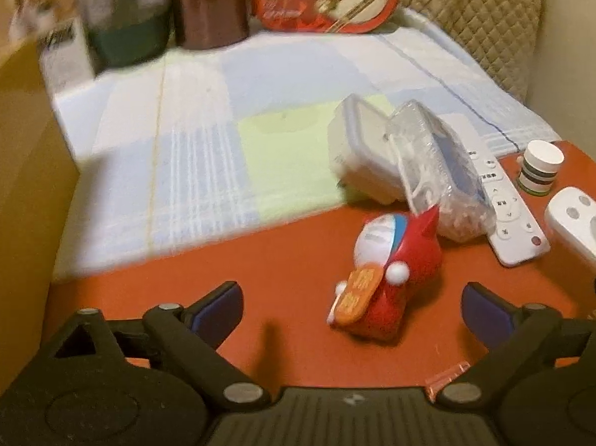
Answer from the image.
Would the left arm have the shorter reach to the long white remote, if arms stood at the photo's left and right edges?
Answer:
no
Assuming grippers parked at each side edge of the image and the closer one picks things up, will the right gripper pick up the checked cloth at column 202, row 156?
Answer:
no
